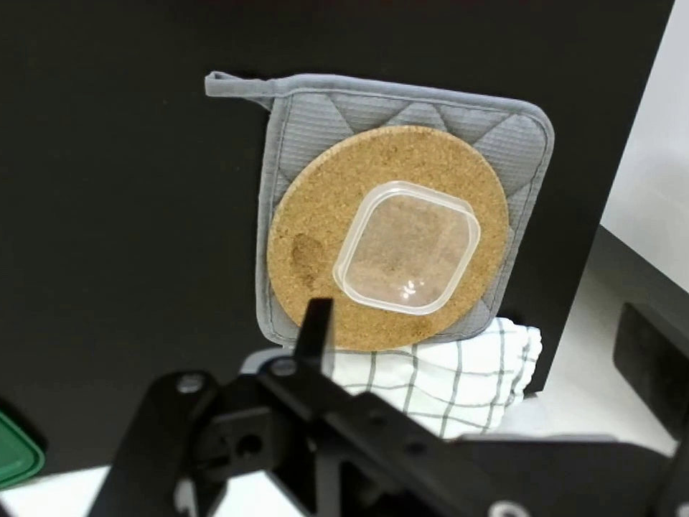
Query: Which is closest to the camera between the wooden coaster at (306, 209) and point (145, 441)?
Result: Point (145, 441).
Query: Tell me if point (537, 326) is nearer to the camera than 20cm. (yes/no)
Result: No.
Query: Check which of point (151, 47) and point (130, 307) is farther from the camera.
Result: Point (130, 307).
